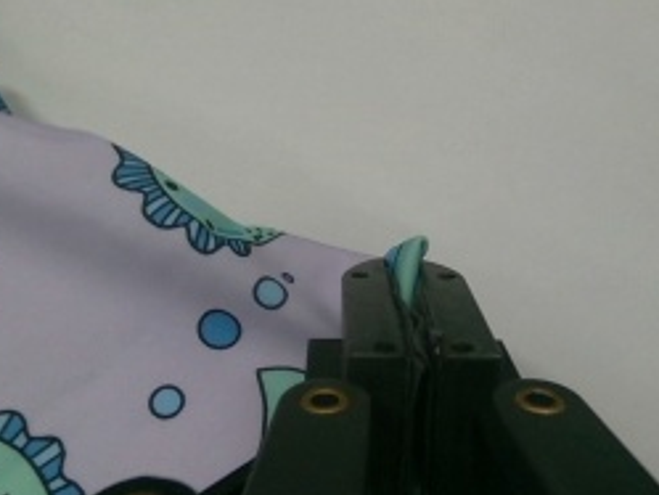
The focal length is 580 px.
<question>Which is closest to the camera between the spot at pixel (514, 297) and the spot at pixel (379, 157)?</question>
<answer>The spot at pixel (514, 297).</answer>
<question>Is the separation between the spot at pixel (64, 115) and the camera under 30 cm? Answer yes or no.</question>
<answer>Yes.</answer>
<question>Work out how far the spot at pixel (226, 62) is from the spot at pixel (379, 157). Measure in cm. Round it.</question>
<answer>About 7 cm.</answer>
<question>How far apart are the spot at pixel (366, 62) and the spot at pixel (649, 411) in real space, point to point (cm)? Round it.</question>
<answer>About 14 cm.</answer>
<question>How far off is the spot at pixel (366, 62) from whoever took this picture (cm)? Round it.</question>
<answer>About 20 cm.</answer>
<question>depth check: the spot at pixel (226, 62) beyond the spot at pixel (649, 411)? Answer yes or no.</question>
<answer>Yes.</answer>
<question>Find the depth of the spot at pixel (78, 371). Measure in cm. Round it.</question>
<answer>About 12 cm.</answer>
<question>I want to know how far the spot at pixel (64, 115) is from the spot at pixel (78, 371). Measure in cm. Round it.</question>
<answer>About 10 cm.</answer>
